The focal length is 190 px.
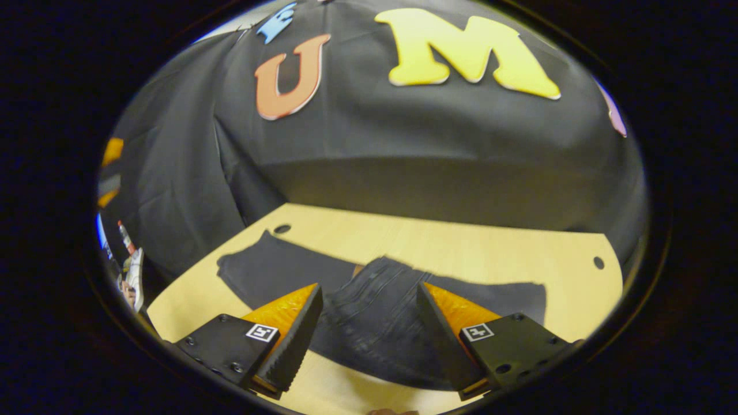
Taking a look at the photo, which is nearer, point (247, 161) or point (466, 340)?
point (466, 340)

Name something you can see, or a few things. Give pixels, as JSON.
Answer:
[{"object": "jeans", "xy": [369, 323]}]

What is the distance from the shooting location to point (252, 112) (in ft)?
1.345

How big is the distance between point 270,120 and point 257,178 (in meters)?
0.231

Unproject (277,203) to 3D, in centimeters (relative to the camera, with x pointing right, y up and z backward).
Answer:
(-32.6, 3.3, -59.9)

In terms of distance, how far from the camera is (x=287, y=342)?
0.060 m

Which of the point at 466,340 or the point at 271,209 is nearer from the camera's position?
the point at 466,340

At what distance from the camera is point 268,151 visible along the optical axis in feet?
1.566

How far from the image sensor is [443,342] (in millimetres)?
70

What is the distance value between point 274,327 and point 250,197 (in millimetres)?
659

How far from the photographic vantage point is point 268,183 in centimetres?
55.3

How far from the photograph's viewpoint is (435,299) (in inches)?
4.43

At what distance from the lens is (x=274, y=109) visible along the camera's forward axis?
0.398 metres

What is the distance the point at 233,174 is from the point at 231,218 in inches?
9.09

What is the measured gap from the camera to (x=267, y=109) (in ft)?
1.319

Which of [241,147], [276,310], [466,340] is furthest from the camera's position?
[241,147]

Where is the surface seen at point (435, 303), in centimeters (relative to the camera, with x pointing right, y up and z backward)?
(4.4, -7.0, -10.6)

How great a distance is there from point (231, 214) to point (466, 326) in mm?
843
